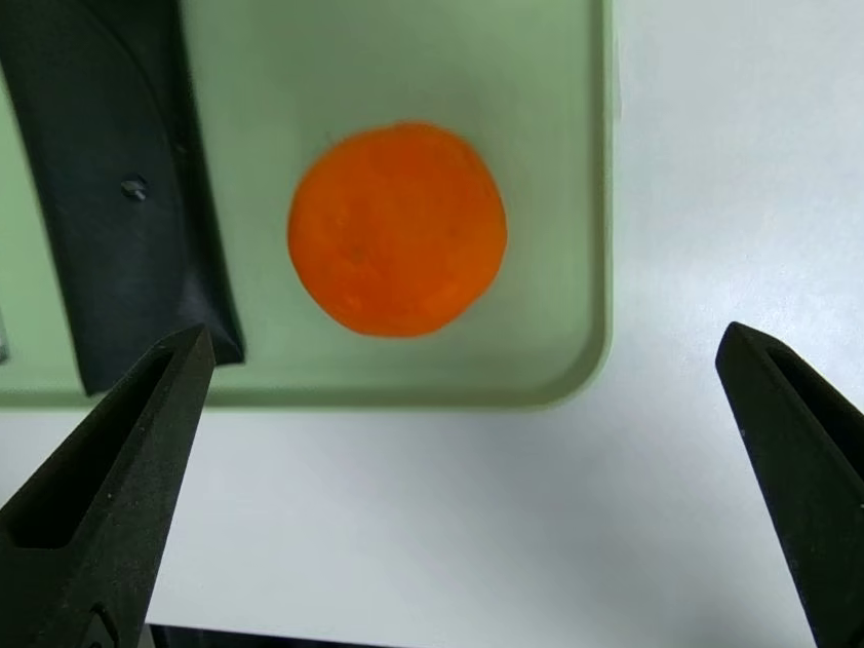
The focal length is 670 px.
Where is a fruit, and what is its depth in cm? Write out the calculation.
Location: (396, 227)
Opposite edges: (312, 298), (482, 160)
Apparent span = sqrt((482 - 312)^2 + (298 - 160)^2) = 219 px
Real span: about 7.1 cm
Distance from the camera = focal length * real span / apparent span = 670 * 7.1 / 219 = 21.7 cm
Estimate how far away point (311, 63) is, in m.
0.258
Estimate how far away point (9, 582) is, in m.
0.067
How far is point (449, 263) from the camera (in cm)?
20.7
